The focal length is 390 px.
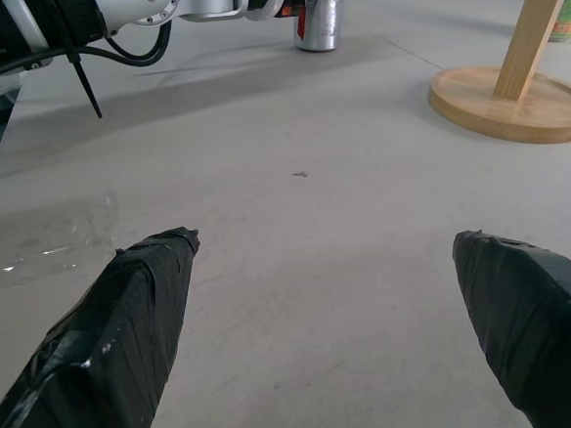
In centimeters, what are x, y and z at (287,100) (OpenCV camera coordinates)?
(0.2, -9.6, 32.4)

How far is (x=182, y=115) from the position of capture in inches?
11.90

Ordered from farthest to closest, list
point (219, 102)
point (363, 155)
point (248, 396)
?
point (219, 102)
point (363, 155)
point (248, 396)

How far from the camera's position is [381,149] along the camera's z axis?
263 mm

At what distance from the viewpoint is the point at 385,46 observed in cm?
43.2

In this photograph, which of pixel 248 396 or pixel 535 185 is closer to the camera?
pixel 248 396

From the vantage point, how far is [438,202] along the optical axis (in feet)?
0.712

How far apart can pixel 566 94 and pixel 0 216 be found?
1.338 feet

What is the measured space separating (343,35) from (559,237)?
1.181 ft

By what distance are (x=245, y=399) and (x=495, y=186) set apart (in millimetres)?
187

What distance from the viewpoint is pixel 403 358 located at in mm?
144

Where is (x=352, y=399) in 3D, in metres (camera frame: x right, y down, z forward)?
(0.023, 0.064, 0.134)

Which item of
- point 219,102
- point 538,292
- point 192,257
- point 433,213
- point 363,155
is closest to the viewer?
point 538,292

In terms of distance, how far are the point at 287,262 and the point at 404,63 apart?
0.976ft

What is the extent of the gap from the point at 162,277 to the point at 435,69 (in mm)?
378

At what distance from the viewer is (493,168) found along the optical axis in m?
0.244

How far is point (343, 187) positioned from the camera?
0.750 feet

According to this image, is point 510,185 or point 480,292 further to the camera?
point 510,185

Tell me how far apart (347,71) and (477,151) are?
0.541 feet

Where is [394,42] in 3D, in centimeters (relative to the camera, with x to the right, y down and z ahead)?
(12.6, -19.8, 44.1)

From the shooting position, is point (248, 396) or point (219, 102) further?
point (219, 102)

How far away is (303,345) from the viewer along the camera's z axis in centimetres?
15.0

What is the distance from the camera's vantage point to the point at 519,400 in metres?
0.072
